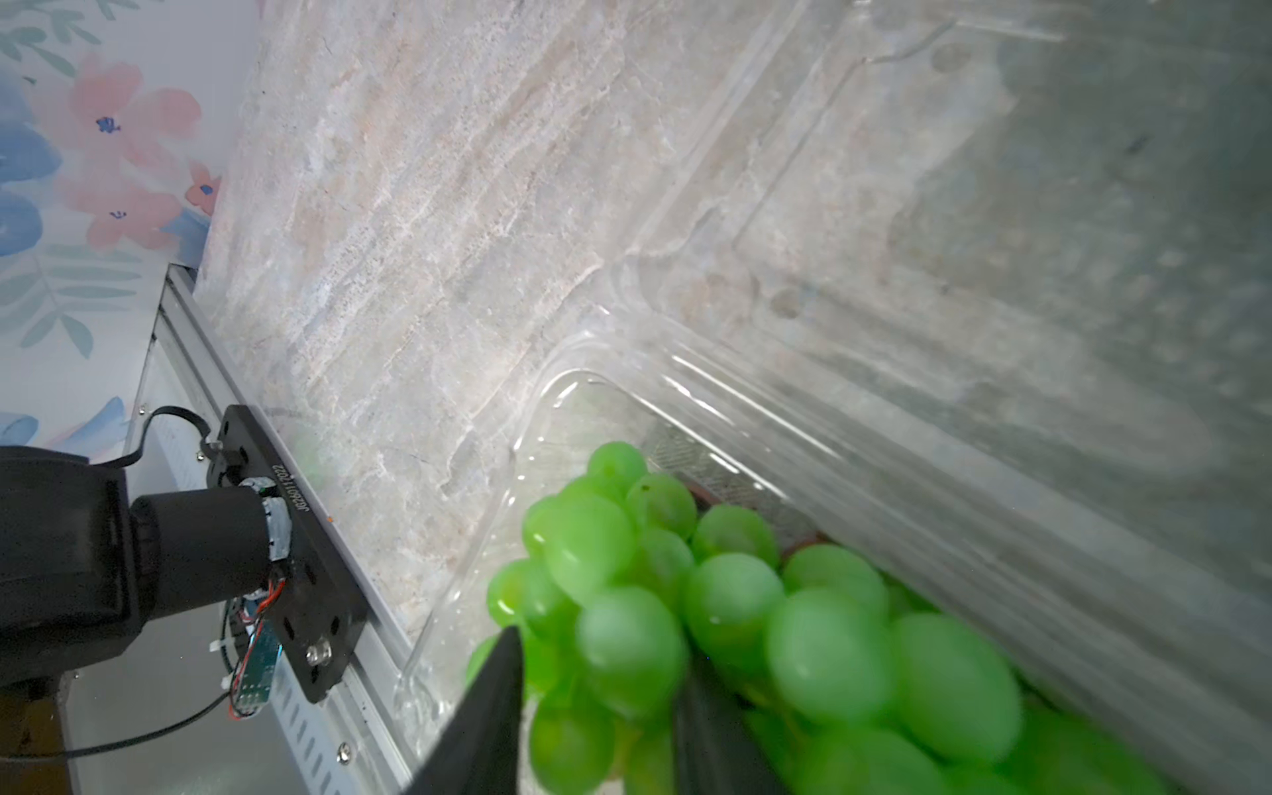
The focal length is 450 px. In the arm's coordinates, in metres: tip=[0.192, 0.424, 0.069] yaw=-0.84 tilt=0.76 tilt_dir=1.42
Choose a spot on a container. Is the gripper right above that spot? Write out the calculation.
Container: at (929, 329)
Where the gripper would land: (617, 651)
Offset right in the image ≈ 0.063 m
Offset up in the image ≈ 0.070 m
Image right, in the arm's axes = (cos(yaw), sin(yaw)) = (cos(-0.84), sin(-0.84)) = (0.667, -0.745)
Image up, in the arm's axes = (-sin(yaw), cos(yaw)) = (0.745, 0.667)
Move = offset right × image right + offset up × image up = 0.063 × (0.667, -0.745) + 0.070 × (0.745, 0.667) = (0.094, 0.000) m
New position = tip + move = (0.192, 0.424) + (0.094, 0.000) = (0.286, 0.424) m
Length of the move = √(0.094² + 0.000²) = 0.094 m
Lined up (within 0.02 m)? 0.094 ≥ 0.02, so no
